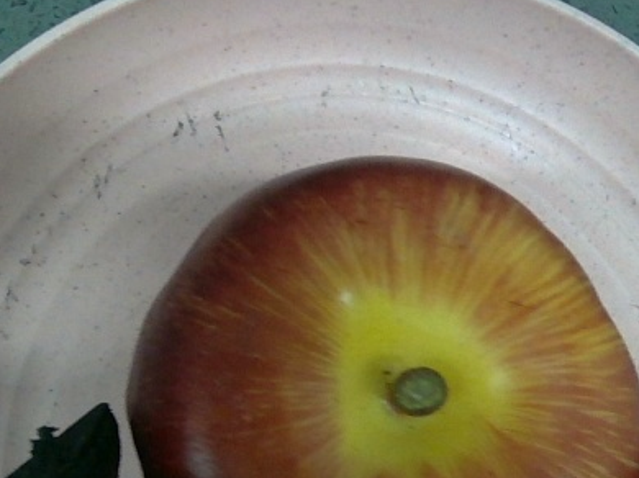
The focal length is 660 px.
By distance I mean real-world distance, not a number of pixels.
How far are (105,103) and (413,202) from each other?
0.274 ft

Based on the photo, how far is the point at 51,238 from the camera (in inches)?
5.50

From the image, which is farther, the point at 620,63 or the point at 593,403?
the point at 620,63

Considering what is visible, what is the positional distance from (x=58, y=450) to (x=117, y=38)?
0.091 m

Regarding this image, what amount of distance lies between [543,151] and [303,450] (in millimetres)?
119

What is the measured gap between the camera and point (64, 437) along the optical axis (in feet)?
0.277

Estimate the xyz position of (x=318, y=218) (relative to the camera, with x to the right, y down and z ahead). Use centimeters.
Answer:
(0.0, -0.3, 8.7)

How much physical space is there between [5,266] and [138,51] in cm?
5.3

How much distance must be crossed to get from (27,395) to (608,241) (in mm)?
143

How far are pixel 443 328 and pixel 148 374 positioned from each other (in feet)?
0.129

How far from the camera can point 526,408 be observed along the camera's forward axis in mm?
79

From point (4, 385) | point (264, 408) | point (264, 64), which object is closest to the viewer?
point (264, 408)

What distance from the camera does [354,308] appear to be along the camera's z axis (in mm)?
82

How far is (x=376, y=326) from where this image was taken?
8.1 centimetres

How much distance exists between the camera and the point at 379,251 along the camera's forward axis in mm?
84

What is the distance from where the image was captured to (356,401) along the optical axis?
0.256 feet

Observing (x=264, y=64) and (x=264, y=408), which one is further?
(x=264, y=64)

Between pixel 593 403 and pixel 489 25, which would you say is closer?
pixel 593 403

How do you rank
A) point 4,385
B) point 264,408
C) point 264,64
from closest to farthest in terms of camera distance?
point 264,408 → point 4,385 → point 264,64

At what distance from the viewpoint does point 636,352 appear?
6.37 inches

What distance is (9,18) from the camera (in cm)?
16.6

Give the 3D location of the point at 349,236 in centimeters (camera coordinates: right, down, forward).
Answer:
(0.4, 0.0, 8.5)

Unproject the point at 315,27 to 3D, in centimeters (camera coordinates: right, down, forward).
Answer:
(-0.1, -4.8, 15.6)
